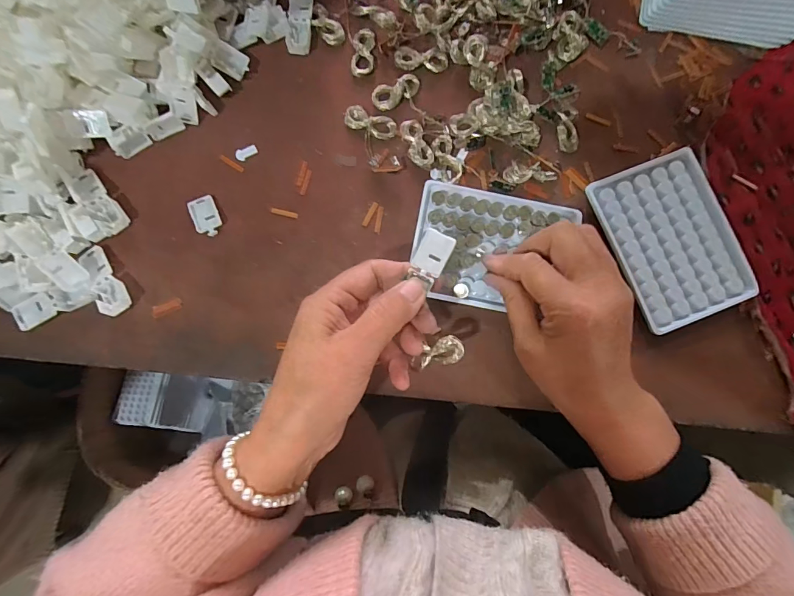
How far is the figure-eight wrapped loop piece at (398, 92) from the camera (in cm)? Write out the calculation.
Opposite edges: (372, 102), (420, 82)
Real size ≈ 4.4 cm
Size in the image = √((420 - 372)² + (102 - 82)²) = 52 px
Focal length ≈ 400 px
Distance = focal length · real size / size in the image = 400 · 4.4 / 52 = 33.8 cm
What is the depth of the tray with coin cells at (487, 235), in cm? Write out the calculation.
Opposite edges: (422, 190), (581, 222)
Real size ≈ 13.0 cm
Size in the image = √((581 - 422)² + (222 - 190)²) = 162 px
Distance = focal length · real size / size in the image = 400 · 13.0 / 162 = 32.1 cm
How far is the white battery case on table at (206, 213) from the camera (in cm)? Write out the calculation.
Opposite edges: (198, 197), (213, 236)
Real size ≈ 3.3 cm
Size in the image = √((213 - 198)² + (236 - 197)²) = 42 px
Distance = focal length · real size / size in the image = 400 · 3.3 / 42 = 31.4 cm
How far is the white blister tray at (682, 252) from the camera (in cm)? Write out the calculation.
Opposite edges: (639, 164), (710, 316)
Real size ≈ 13.6 cm
Size in the image = √((710 - 639)² + (316 - 164)²) = 168 px
Distance = focal length · real size / size in the image = 400 · 13.6 / 168 = 32.4 cm
